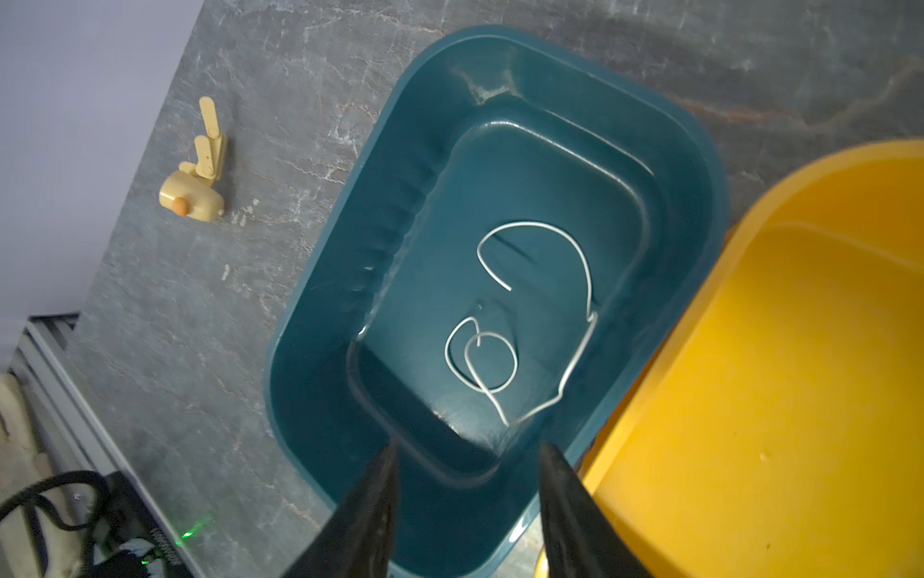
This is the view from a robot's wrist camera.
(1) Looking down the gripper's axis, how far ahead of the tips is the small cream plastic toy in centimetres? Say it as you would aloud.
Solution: twenty-one centimetres
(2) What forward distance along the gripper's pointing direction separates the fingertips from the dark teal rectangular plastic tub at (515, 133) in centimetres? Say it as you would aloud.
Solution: sixteen centimetres
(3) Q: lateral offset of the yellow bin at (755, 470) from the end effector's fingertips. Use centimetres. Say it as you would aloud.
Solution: right fifteen centimetres
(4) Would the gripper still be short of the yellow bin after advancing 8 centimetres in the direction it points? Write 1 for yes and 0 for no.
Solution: 0
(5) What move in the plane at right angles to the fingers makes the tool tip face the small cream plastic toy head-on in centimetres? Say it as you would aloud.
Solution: left twenty-three centimetres, then up two centimetres
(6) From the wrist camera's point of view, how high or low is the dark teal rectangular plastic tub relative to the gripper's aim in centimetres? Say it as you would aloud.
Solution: up seven centimetres
